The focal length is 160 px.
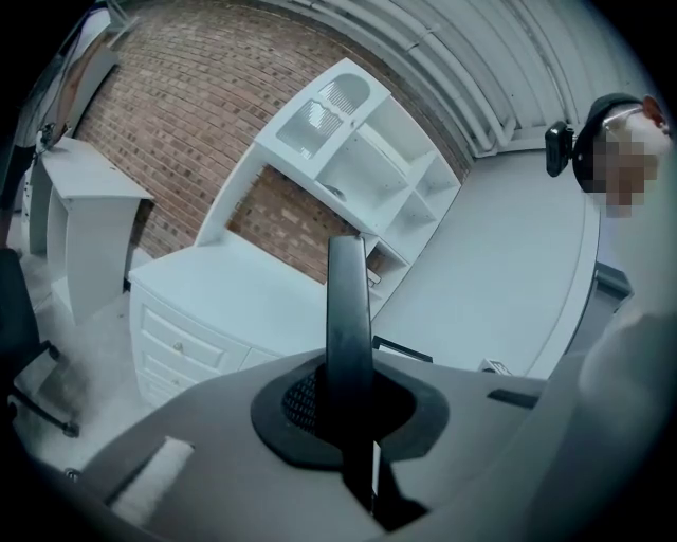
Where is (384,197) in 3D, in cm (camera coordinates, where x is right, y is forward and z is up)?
(26.5, 92.5, 44.4)

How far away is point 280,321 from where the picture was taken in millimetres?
556

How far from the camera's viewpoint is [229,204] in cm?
65.9

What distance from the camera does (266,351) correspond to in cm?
40.1

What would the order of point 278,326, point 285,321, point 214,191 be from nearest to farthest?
1. point 278,326
2. point 285,321
3. point 214,191

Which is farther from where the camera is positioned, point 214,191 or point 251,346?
point 214,191

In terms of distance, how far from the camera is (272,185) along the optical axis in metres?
0.839

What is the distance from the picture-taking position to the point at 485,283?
0.619 meters

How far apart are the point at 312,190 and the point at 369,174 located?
1.307ft

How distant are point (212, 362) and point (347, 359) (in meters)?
0.540

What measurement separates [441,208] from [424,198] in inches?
8.29

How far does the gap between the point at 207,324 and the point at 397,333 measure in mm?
841

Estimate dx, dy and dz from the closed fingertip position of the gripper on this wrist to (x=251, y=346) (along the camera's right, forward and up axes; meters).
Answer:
(-0.257, 0.273, -0.161)

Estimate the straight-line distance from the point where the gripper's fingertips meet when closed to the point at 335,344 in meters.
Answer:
0.037

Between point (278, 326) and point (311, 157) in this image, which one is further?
point (311, 157)

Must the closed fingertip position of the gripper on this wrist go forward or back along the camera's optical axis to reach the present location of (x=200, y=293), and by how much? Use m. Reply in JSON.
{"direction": "forward", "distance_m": 0.276}

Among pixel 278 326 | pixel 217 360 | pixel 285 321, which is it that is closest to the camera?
pixel 217 360

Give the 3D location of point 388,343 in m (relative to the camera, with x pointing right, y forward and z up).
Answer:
(0.082, 0.259, -0.130)

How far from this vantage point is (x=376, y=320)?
3.130 ft

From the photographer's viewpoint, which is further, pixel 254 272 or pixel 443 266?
pixel 443 266

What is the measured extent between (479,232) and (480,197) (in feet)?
1.273

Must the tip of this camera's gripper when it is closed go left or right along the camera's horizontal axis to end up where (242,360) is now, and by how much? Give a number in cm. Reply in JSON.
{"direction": "left", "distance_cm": 29.7}

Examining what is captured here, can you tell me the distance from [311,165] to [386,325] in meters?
0.901

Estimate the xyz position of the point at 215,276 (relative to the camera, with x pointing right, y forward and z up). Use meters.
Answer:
(-0.466, 0.502, -0.028)

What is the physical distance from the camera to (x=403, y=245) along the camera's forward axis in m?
1.020

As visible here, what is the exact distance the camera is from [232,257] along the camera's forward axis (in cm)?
71.9

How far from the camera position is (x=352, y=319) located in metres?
0.082
